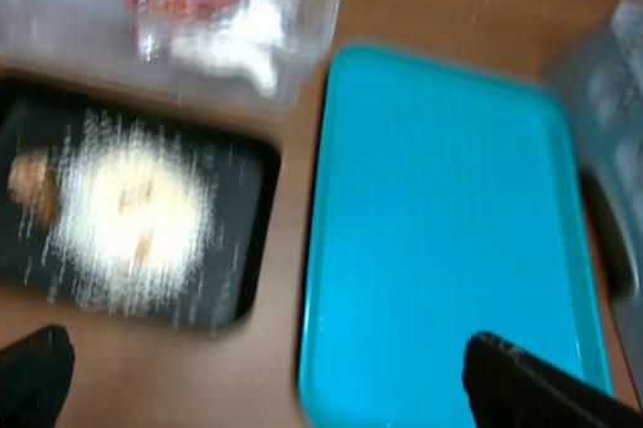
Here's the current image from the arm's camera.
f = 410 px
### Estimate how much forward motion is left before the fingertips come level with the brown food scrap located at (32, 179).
25.1cm ahead.

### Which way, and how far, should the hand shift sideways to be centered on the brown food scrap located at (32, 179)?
It comes to 20.5cm to the left.

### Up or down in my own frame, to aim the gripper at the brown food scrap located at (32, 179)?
You'd move down.

